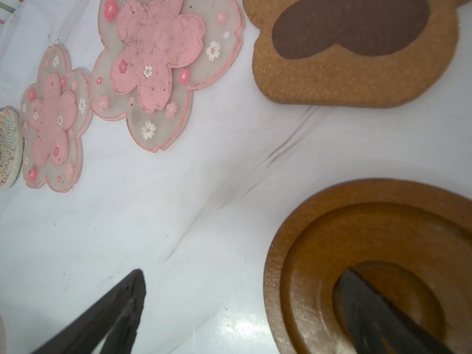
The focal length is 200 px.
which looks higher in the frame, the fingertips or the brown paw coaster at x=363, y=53 the brown paw coaster at x=363, y=53
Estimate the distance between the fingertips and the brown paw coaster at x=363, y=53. roughly 4.6 inches
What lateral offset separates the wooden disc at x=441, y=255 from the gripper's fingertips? right by 3.1 inches
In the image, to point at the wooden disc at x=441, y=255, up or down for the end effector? up
